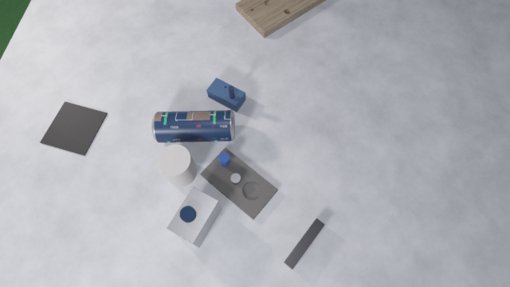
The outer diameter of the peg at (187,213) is 2.2 centimetres.
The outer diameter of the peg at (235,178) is 1.6 centimetres.
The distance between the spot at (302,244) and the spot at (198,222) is 15.8 centimetres.
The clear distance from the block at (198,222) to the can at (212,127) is 8.7 centimetres.
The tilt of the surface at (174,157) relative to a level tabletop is 0°.
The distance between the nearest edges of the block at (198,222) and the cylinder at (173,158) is 2.6 centimetres.
